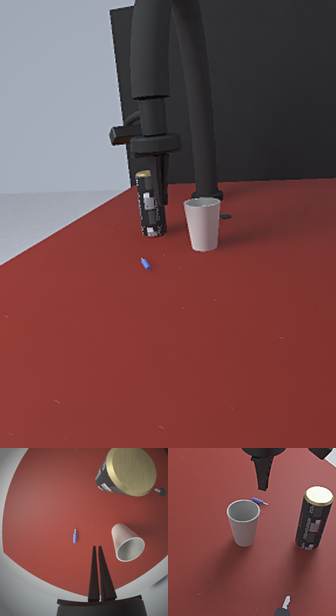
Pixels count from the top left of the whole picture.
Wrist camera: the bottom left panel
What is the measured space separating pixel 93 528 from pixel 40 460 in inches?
9.58

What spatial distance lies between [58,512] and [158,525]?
0.323 meters

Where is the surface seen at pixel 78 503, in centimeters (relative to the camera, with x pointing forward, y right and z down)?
(19.2, -1.4, -6.8)

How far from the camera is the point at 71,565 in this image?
0.304m

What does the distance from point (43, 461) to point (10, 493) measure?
154 millimetres

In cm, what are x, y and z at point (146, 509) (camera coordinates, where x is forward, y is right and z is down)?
(18.2, 17.6, -6.3)

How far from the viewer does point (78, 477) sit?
16.1cm

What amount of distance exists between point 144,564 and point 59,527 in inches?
15.60

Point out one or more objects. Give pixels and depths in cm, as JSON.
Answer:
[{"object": "plug", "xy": [75, 536], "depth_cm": 22.8}, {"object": "cup", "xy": [128, 546], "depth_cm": 18.6}, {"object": "can", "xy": [127, 472], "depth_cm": 4.7}, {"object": "key", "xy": [161, 492], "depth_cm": 14.4}]

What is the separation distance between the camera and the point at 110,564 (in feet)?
0.957

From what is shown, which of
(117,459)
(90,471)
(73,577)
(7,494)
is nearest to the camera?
(117,459)

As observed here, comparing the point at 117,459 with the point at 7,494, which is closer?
the point at 117,459

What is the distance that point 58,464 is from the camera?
0.474 feet

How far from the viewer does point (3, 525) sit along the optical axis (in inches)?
9.36

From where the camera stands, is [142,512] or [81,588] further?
[81,588]

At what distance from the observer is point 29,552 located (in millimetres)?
294

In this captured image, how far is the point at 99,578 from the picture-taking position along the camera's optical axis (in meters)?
0.347

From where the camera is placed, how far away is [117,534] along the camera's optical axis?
16.9cm
